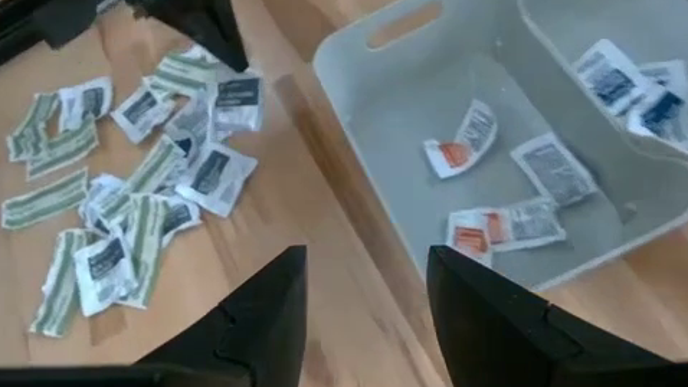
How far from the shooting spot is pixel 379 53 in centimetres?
32.5

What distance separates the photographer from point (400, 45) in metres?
0.327

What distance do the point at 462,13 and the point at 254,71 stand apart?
0.604 feet

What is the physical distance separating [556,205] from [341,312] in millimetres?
154

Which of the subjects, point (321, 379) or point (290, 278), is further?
point (321, 379)

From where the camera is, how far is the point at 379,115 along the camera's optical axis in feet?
1.168

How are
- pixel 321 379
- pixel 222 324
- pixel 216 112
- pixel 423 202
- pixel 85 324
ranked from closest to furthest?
pixel 222 324 < pixel 321 379 < pixel 423 202 < pixel 85 324 < pixel 216 112

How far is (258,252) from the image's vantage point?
1.113 ft

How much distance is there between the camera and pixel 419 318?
29.8cm

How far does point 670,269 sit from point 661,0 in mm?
202

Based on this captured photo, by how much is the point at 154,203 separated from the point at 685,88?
38.2 cm

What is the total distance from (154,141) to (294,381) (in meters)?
0.358

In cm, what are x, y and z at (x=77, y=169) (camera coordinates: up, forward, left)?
(2.2, 40.7, 24.0)

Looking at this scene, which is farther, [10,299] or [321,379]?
[10,299]

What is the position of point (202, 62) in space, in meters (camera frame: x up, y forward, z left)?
(0.120, 0.419, 0.130)

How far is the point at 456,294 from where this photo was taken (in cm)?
8.7

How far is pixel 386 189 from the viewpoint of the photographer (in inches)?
13.08

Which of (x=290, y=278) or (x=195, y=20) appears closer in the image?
(x=290, y=278)

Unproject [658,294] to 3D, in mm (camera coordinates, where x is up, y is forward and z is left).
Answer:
(-58, 275, -182)

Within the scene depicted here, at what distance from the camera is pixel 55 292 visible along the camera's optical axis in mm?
361

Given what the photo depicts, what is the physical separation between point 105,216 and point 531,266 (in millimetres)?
317

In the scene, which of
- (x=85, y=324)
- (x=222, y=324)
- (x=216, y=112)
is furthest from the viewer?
(x=216, y=112)

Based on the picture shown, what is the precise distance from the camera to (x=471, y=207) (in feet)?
1.034
